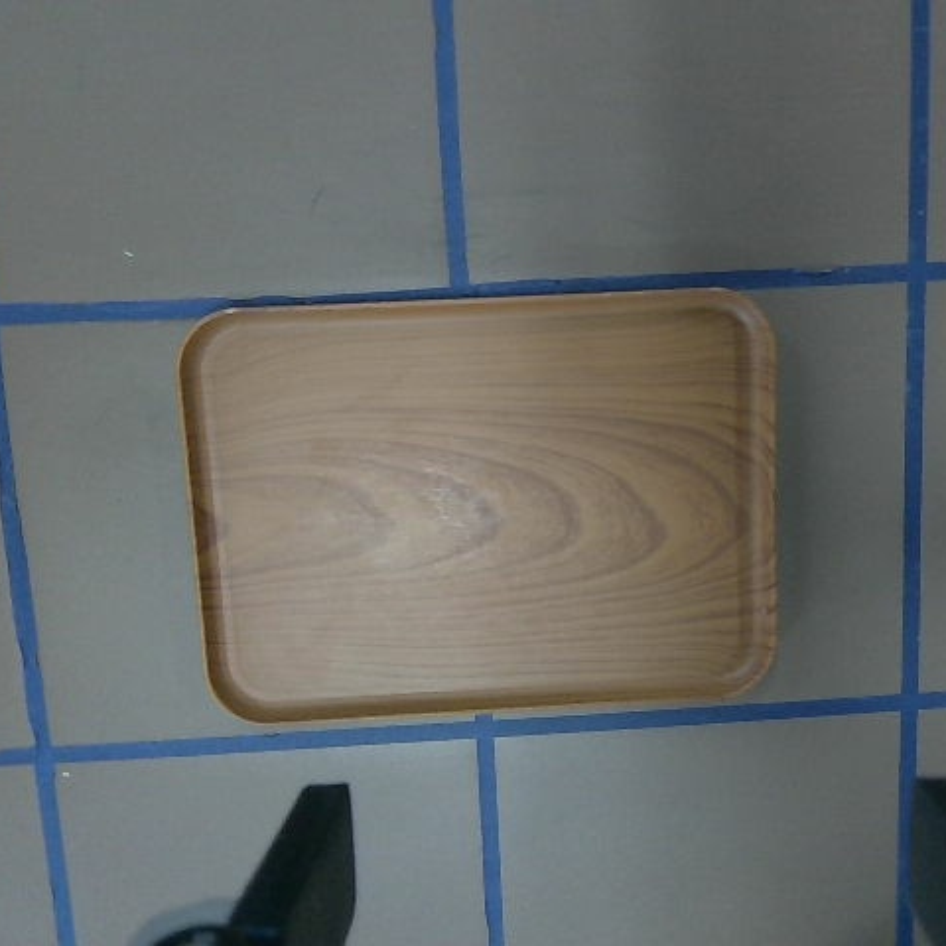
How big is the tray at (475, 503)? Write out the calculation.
Actual span: about 31.0 cm
Opposite edges: (193, 517), (774, 493)
Span in the image = sqrt((774 - 193)^2 + (517 - 493)^2) = 581 px
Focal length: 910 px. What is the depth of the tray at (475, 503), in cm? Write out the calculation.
Distance from the camera = focal length * actual span / span in the image = 910 * 31.0 / 581 = 48.6 cm
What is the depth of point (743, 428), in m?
0.49
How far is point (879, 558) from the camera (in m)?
0.51
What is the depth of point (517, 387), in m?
0.48
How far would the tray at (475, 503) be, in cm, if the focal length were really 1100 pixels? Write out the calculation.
Distance from the camera = focal length * actual span / span in the image = 1100 * 31.0 / 581 = 58.7 cm
